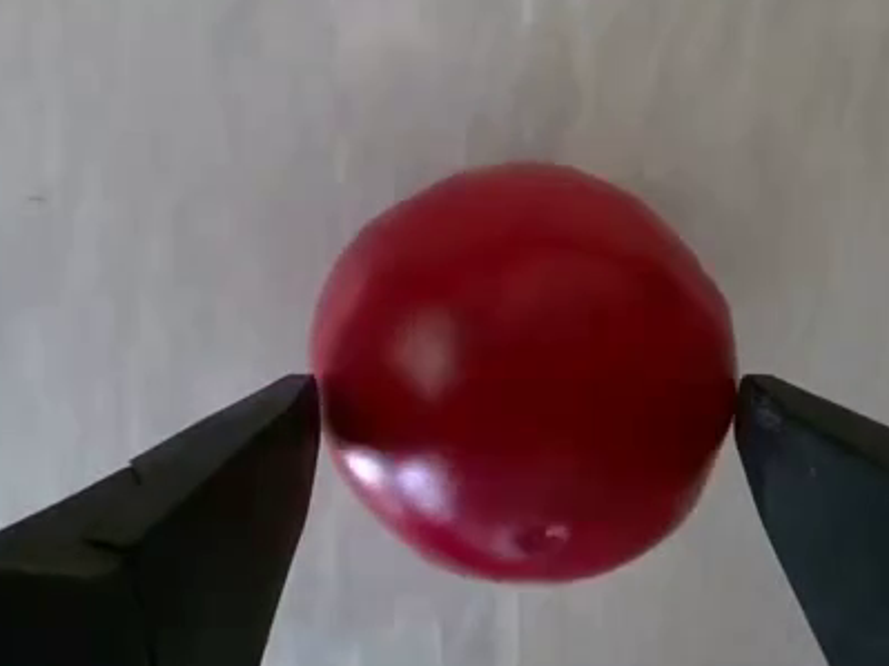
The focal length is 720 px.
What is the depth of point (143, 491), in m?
0.068
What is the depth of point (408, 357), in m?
0.098
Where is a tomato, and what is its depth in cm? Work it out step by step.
Position in the image: (522, 333)
Endpoints: (315, 373), (734, 373)
Span in pixels = 734 - 315 = 419 px
Actual span ~ 6.1 cm
Distance from the camera = focal length * actual span / span in pixels = 720 * 6.1 / 419 = 10.5 cm
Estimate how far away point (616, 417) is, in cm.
9.6
